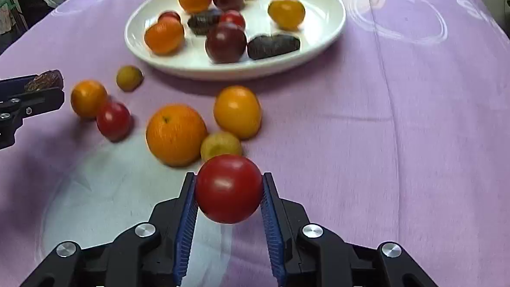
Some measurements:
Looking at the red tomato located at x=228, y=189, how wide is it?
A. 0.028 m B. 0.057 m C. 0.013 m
A. 0.028 m
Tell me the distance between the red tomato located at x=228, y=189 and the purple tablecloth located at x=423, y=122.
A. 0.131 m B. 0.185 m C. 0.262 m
B. 0.185 m
